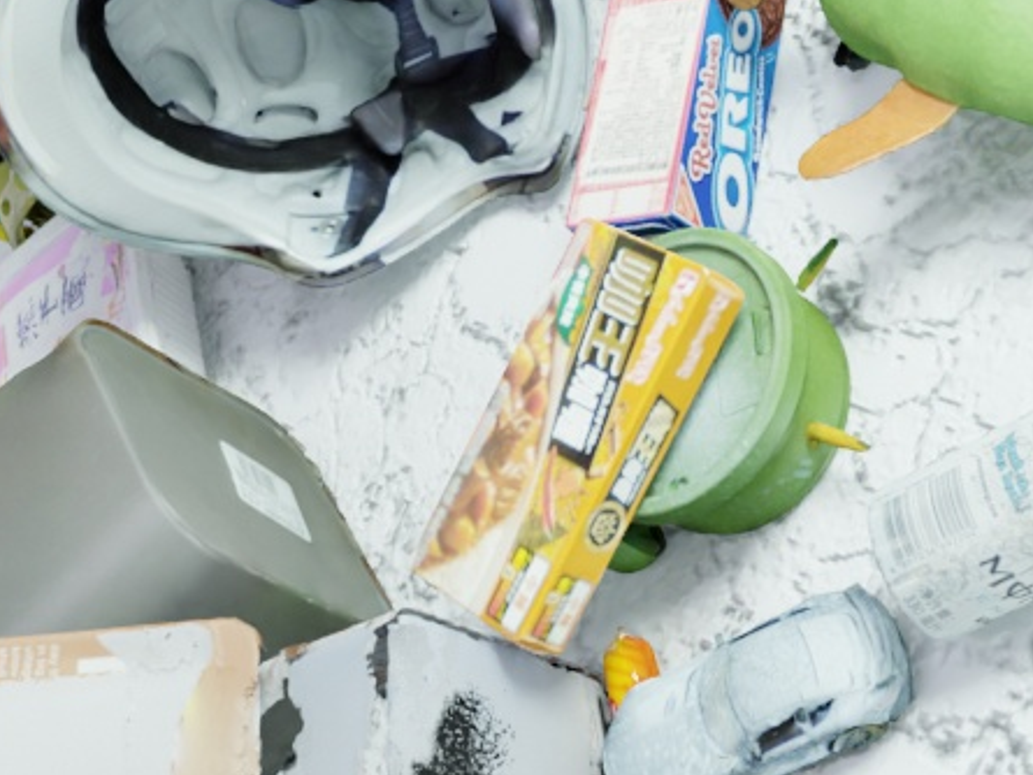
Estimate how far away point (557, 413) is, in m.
0.786
